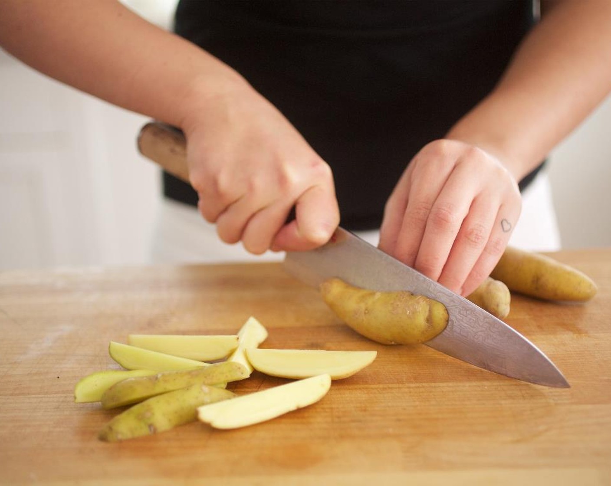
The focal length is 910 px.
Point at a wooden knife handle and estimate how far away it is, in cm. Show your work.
Pixel: (170, 151)
Endpoints: (140, 132), (288, 222)
Apparent span = sqrt((288 - 140)**2 + (222 - 132)**2) = 173 px
Physical span ~ 12.1 cm
Depth = focal length * physical span / apparent span = 910 * 12.1 / 173 = 63.6 cm
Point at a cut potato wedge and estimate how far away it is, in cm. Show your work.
Pixel: (171, 383)
Endpoints: (101, 398), (245, 367)
Apparent span = sqrt((245 - 101)**2 + (398 - 367)**2) = 147 px
Physical span ~ 7.9 cm
Depth = focal length * physical span / apparent span = 910 * 7.9 / 147 = 48.9 cm
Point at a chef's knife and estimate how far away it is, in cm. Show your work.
Pixel: (392, 275)
Endpoints: (138, 137), (566, 385)
Apparent span = sqrt((566 - 138)**2 + (385 - 137)**2) = 495 px
Physical span ~ 29.6 cm
Depth = focal length * physical span / apparent span = 910 * 29.6 / 495 = 54.4 cm
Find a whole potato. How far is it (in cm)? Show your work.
Pixel: (386, 312)
Endpoints: (323, 297), (445, 327)
Apparent span = sqrt((445 - 323)**2 + (327 - 297)**2) = 126 px
Physical span ~ 7.5 cm
Depth = focal length * physical span / apparent span = 910 * 7.5 / 126 = 54.2 cm
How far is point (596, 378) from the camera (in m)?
0.504
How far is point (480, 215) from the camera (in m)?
0.543
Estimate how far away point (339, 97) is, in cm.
69.6
